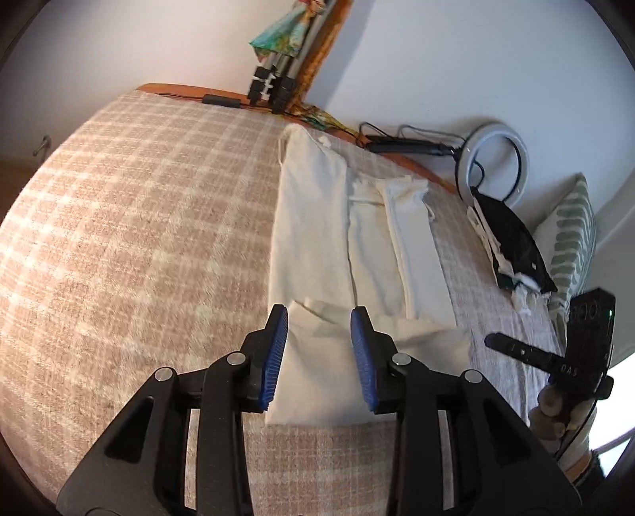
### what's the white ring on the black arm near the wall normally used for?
Lighting, it looks like a ring light

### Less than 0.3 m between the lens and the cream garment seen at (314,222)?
Yes.

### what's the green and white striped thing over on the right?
It's a pillow with a green and white pattern.

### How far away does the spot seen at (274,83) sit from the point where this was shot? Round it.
~0.30 m.

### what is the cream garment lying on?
It's lying on a plaid bed cover.

